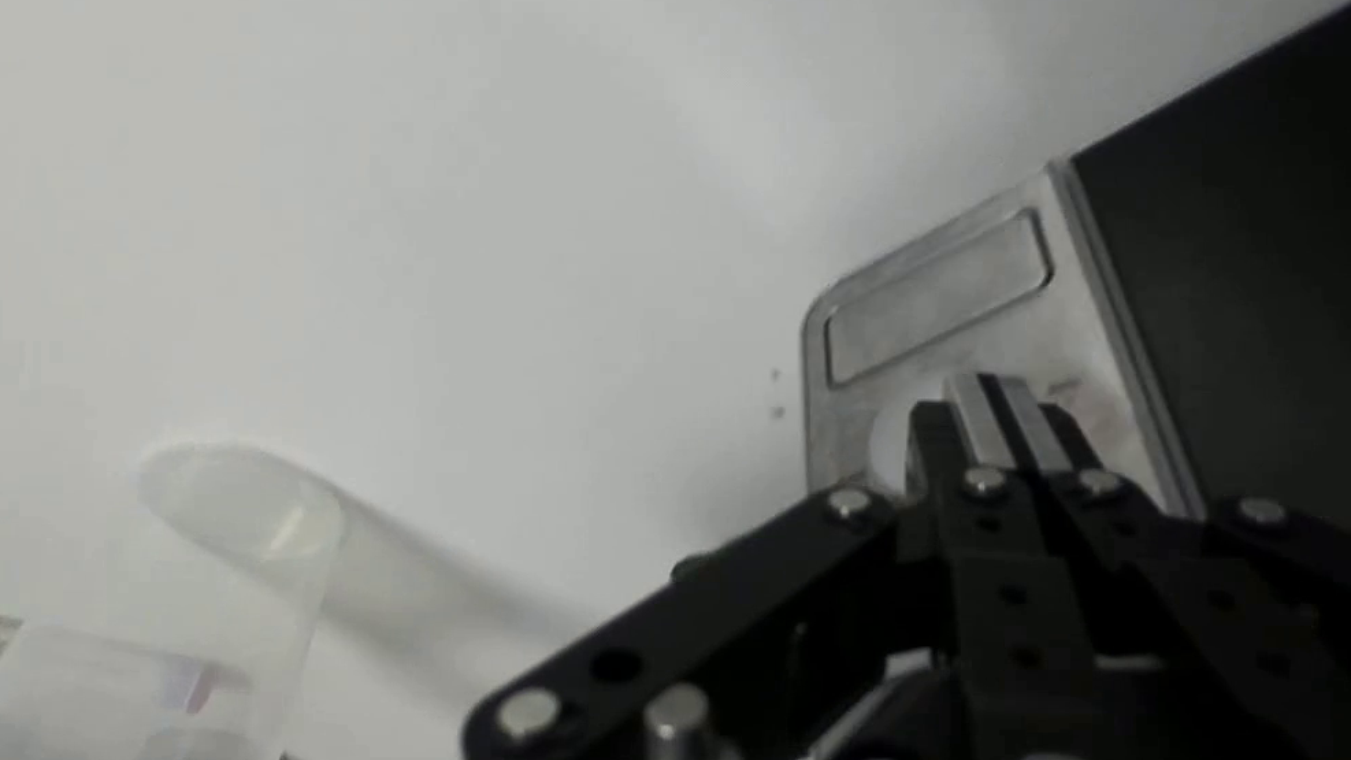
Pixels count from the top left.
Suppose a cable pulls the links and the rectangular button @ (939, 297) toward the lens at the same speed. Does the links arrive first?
yes

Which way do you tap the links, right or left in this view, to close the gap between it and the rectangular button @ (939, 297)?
right

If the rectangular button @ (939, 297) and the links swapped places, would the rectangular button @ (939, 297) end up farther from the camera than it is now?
no

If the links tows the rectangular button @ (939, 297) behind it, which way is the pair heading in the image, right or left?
left

